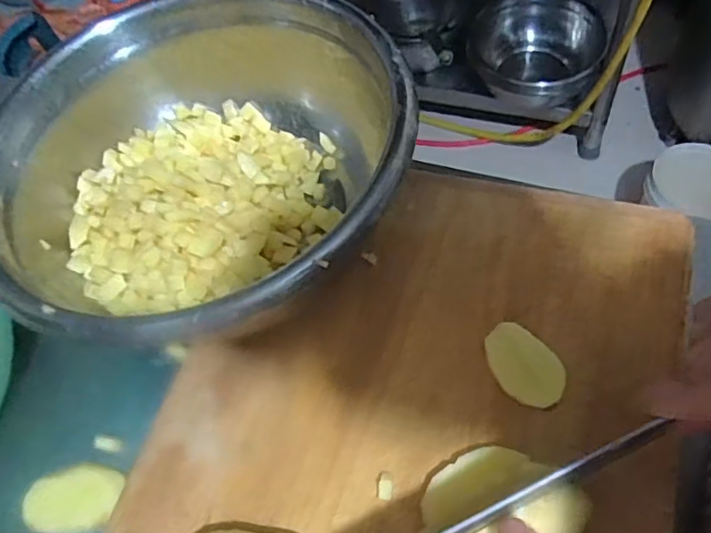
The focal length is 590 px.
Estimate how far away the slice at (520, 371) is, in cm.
44.3
